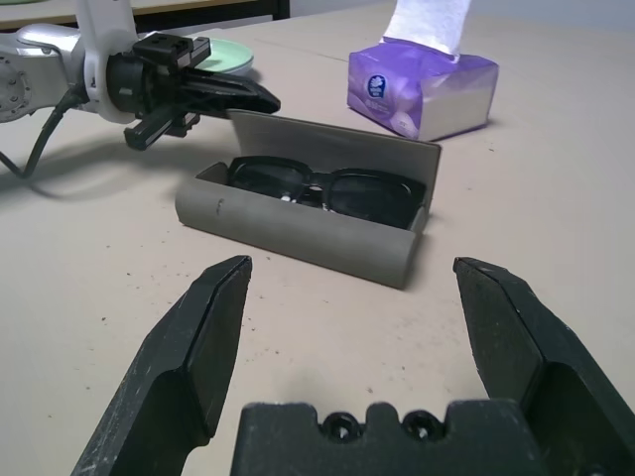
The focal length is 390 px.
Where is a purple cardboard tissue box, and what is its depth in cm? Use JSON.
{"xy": [424, 94], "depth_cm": 33.8}
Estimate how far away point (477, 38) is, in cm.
78.9
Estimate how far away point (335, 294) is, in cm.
20.9
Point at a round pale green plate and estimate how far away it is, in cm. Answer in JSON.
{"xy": [230, 57], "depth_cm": 55.4}
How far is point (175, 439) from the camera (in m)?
0.078
